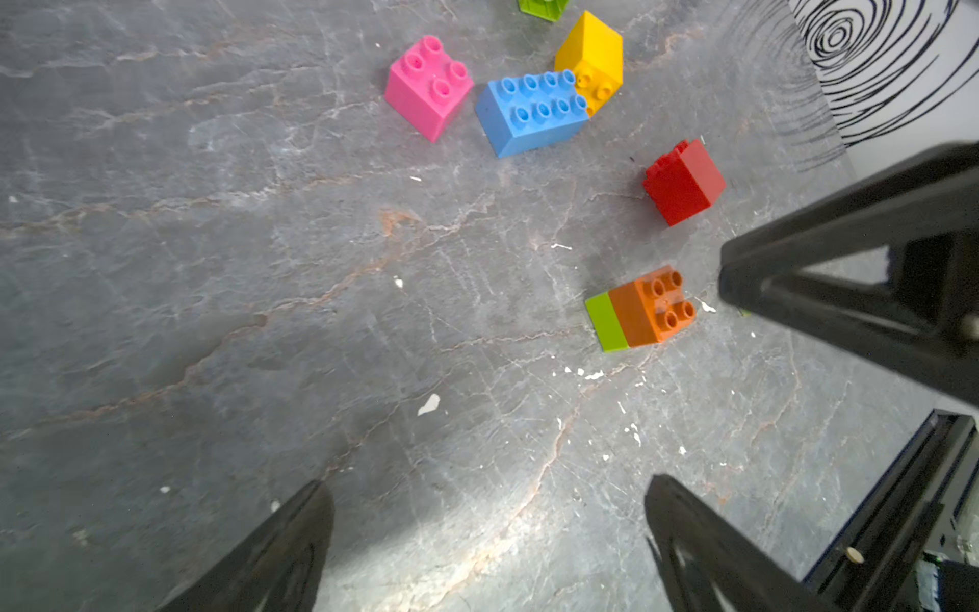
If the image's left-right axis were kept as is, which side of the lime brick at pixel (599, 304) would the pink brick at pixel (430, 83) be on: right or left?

Left.

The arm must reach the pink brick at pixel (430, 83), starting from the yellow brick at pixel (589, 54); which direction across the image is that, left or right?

Left.

